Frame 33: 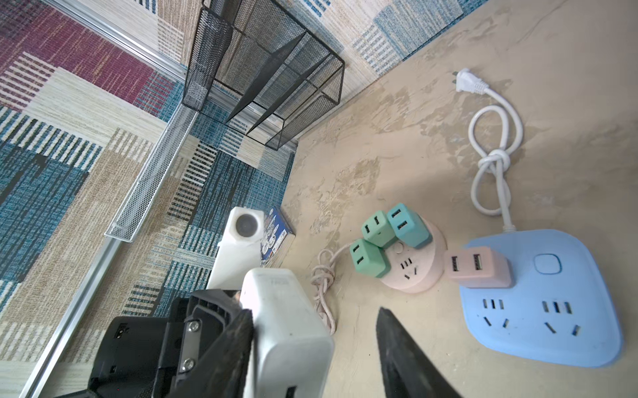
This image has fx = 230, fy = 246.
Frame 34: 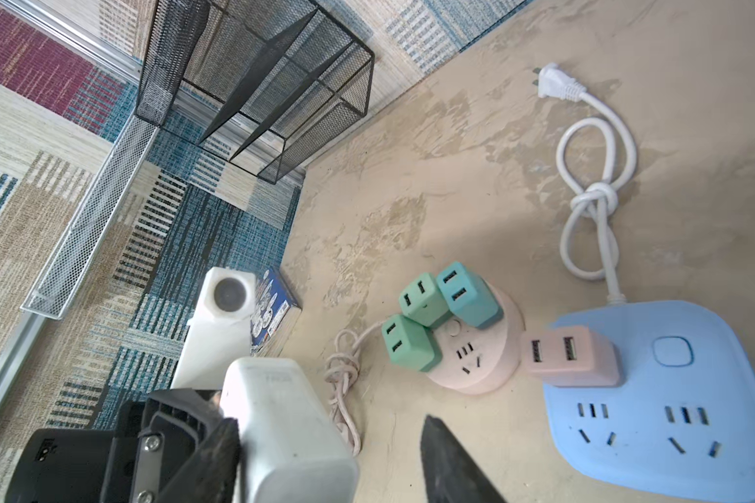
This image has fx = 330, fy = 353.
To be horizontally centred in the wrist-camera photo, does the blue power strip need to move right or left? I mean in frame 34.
Left
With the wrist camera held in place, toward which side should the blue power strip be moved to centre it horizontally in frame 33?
Left
